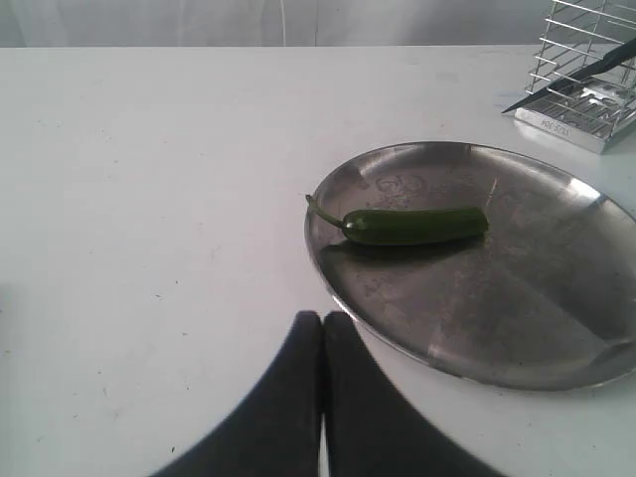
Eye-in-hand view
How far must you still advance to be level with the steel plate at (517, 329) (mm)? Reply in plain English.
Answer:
The approach-axis offset between the TCP and the steel plate at (517, 329) is 166 millimetres.
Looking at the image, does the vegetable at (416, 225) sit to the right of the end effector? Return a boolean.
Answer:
True
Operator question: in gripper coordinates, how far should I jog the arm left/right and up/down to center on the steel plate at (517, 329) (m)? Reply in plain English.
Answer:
The in-plane displacement from the gripper axis to the steel plate at (517, 329) amounts to 0.12 metres right and 0.10 metres down.
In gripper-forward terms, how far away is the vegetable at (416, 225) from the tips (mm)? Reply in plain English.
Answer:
The approach-axis offset between the TCP and the vegetable at (416, 225) is 232 millimetres.
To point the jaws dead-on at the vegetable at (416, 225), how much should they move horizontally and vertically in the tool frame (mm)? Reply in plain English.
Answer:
To line the gripper up with the vegetable at (416, 225) in its own frame, it should move 72 millimetres right and 59 millimetres down.
